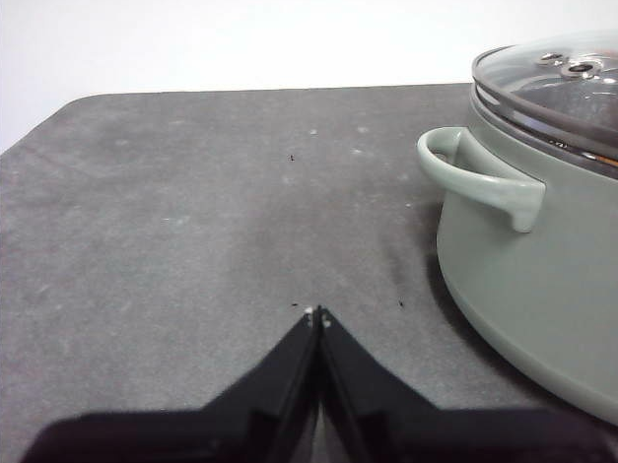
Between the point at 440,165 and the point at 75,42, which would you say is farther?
the point at 75,42

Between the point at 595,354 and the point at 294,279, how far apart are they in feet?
0.631

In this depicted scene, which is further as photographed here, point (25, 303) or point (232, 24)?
point (232, 24)

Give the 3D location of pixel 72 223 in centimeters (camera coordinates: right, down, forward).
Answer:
(-20.8, -0.7, 40.1)

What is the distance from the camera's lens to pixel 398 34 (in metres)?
0.717

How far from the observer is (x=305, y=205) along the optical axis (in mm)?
417

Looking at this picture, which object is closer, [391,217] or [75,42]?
[391,217]

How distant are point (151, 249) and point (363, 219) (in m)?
0.179

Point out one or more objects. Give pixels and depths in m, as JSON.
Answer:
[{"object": "pot", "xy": [548, 284], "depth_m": 0.196}]

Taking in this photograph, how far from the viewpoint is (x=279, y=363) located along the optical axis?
0.096m

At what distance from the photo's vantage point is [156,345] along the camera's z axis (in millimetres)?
277

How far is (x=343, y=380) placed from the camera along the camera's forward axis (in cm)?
8.8

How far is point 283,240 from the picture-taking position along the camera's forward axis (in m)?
0.369

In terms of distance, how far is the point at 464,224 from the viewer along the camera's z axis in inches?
9.54

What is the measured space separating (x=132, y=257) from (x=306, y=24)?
506 millimetres

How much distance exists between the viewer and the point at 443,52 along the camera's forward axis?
2.416 ft

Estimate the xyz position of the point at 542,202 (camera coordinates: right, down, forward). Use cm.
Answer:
(9.8, -1.2, 18.7)

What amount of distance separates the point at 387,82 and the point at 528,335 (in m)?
0.624
